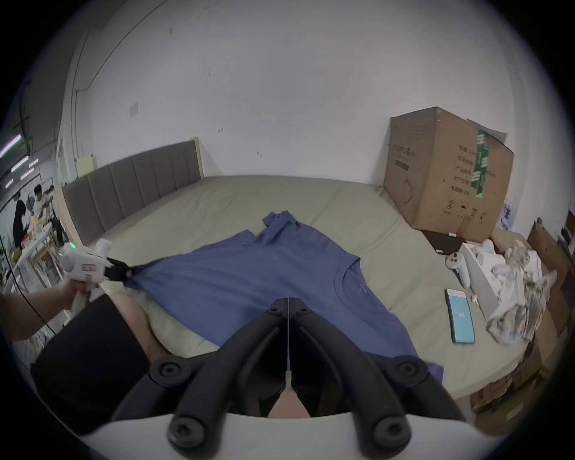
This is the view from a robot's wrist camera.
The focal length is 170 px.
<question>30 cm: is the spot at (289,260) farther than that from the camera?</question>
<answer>yes</answer>
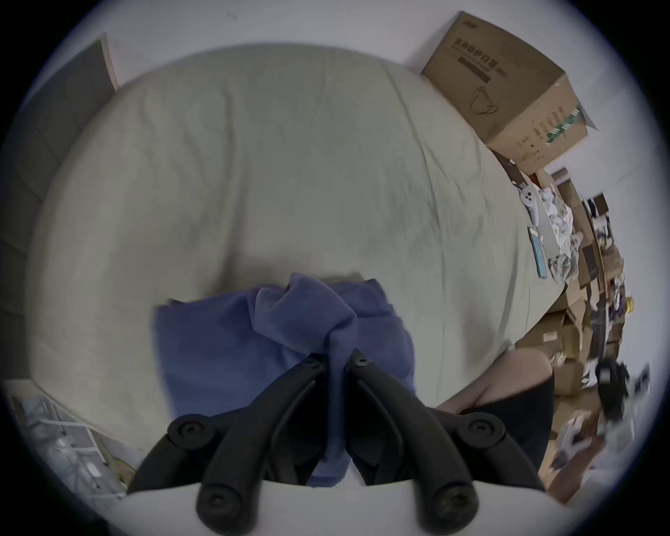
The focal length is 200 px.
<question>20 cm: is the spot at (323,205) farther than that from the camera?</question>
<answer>yes</answer>
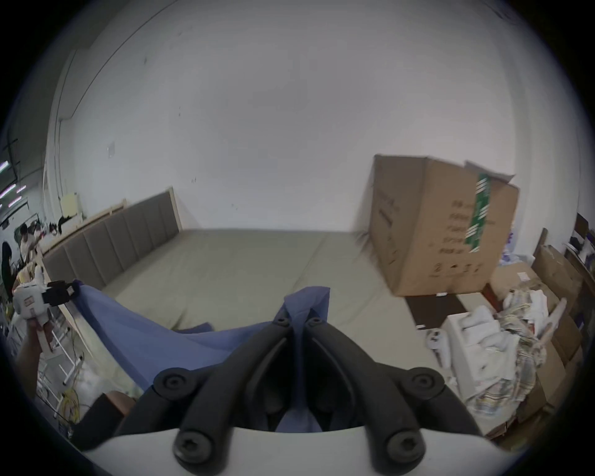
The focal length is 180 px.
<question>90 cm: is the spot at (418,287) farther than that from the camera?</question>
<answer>no</answer>
